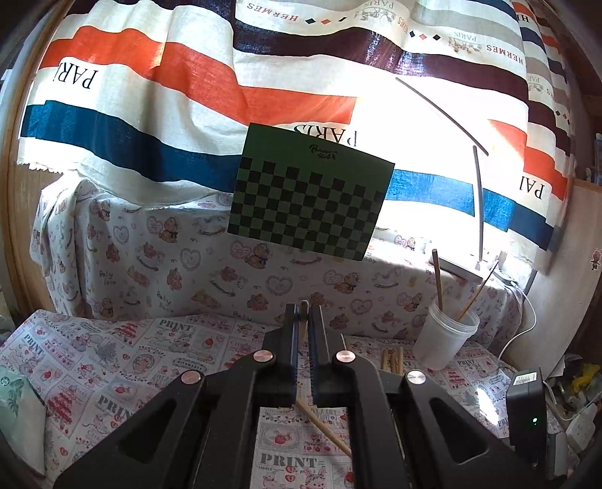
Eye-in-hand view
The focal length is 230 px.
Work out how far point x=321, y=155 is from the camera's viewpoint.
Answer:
Close to 0.235 meters.
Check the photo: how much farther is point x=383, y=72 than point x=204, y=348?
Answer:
Roughly 0.040 meters.
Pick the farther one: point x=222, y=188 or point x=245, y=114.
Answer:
Point x=222, y=188 sits farther back.
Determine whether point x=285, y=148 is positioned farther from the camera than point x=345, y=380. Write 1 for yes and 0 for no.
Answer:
1
